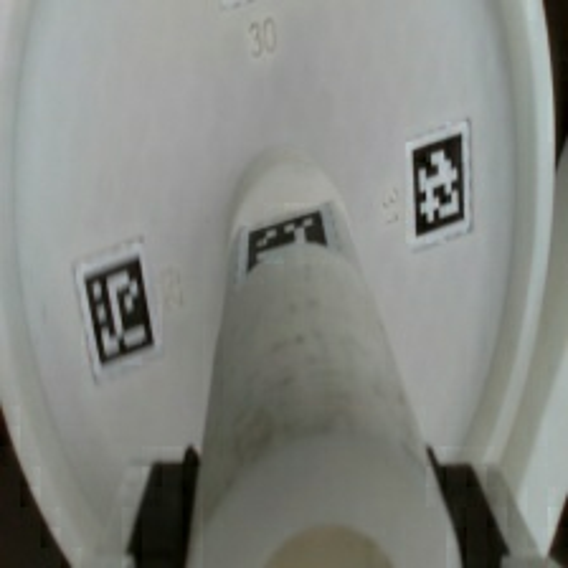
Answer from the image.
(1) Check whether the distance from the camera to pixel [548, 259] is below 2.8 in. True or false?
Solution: False.
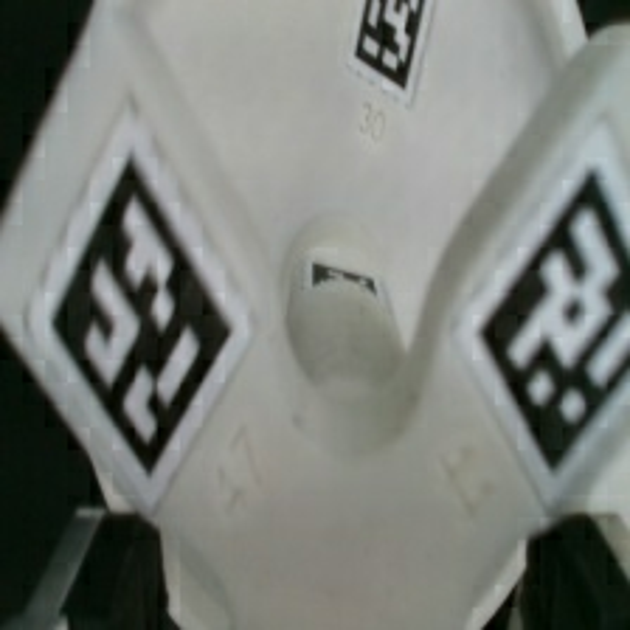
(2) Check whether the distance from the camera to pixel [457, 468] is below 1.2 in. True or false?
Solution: False.
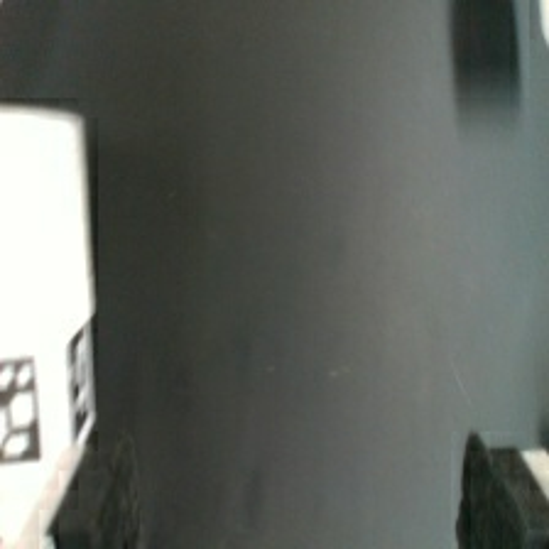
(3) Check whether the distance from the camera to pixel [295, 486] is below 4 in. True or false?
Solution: False.
